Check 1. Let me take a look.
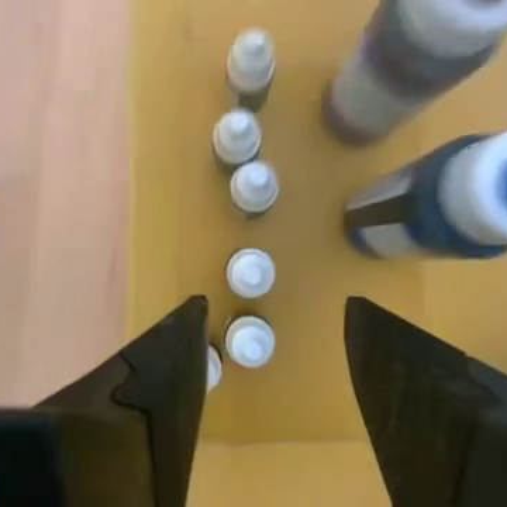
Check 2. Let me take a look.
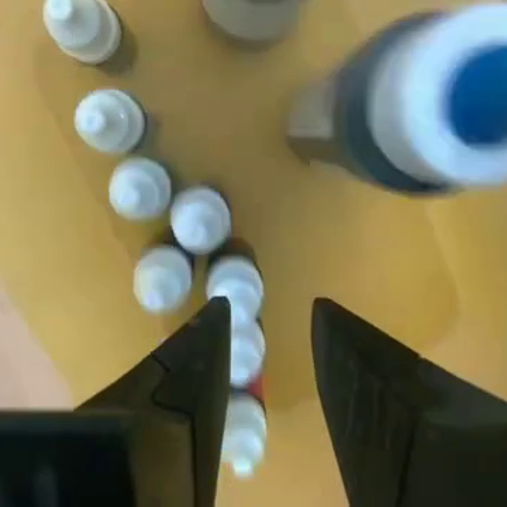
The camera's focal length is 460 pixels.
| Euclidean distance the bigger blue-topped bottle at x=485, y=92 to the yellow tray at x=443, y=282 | 13.2cm. |
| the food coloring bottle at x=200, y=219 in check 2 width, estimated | 1.8cm. |
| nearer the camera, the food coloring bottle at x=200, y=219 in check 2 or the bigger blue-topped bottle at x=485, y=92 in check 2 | The bigger blue-topped bottle. |
